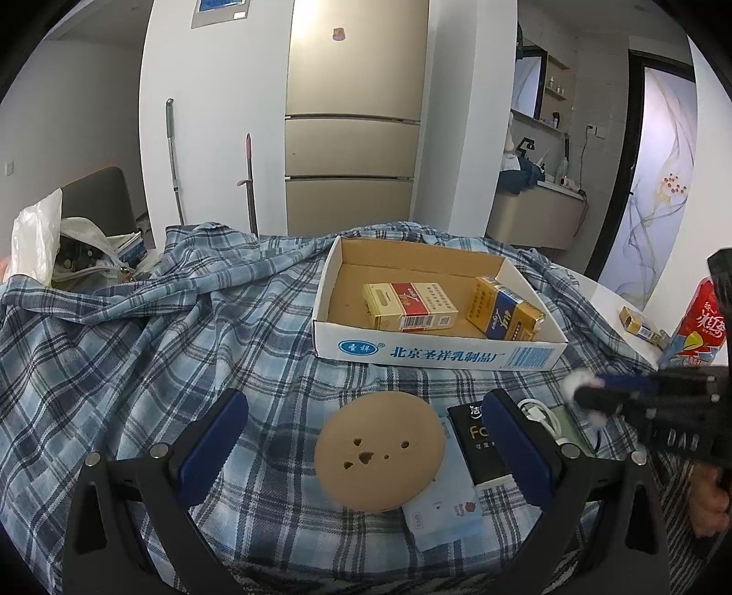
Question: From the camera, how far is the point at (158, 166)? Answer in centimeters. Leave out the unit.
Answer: 113.0

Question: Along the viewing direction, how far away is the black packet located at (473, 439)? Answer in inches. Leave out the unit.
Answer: 6.4

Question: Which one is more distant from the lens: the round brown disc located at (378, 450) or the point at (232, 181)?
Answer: point at (232, 181)

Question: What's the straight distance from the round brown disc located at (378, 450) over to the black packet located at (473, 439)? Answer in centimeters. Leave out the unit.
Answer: 6.7

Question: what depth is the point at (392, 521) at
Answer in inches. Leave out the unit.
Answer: 5.2

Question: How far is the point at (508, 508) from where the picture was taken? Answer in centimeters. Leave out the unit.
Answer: 13.6

